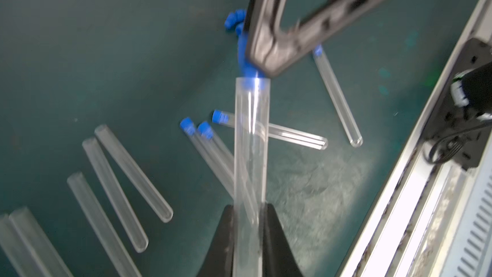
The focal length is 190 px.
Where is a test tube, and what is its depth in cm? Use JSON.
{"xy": [110, 142], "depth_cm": 25.8}
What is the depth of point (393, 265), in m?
0.223
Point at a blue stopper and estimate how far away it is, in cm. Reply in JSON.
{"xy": [186, 124], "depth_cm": 26.5}
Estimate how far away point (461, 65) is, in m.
0.298
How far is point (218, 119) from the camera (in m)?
0.265
